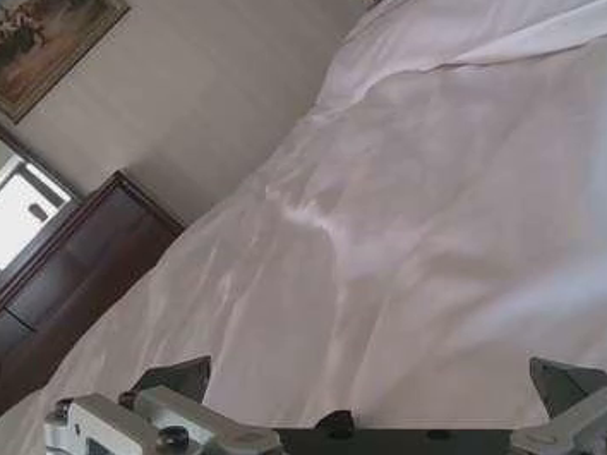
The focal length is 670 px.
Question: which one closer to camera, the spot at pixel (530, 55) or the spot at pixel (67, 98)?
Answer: the spot at pixel (530, 55)

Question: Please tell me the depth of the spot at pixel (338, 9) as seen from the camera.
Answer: approx. 3.49 meters

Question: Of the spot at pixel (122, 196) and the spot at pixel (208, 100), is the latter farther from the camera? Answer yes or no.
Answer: yes

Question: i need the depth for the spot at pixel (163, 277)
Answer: approx. 1.30 meters

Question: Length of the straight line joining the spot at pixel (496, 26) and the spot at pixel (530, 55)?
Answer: approx. 0.05 meters

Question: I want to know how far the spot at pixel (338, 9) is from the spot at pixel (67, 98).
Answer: approx. 1.43 meters

